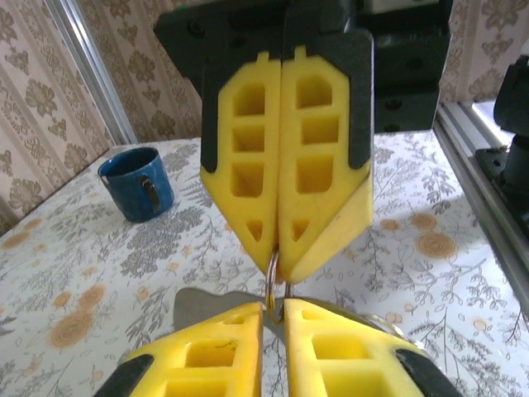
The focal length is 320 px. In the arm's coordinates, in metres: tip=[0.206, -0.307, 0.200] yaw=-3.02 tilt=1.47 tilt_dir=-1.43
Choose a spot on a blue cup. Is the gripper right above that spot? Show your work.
Blue cup: pixel (135, 178)
Going straight down, the gripper lands at: (273, 316)
Offset right in the picture: about -0.206 m
Offset up in the picture: about 0.324 m
Picture right, in the arm's axes = (cos(yaw), sin(yaw)) = (cos(-3.02), sin(-3.02)) = (-0.993, -0.121)
Picture up, in the arm's axes = (-sin(yaw), cos(yaw)) = (0.121, -0.993)
Move = offset right * picture right + offset up * picture up = -0.206 * (-0.993, -0.121) + 0.324 * (0.121, -0.993) = (0.244, -0.297) m
Goal = tip + move = (0.206, -0.307) + (0.244, -0.297) = (0.450, -0.604) m
Distance to move = sqrt(0.244^2 + (-0.297)^2) = 0.384 m
Lined up (within 0.02 m)? 0.384 >= 0.02, so no
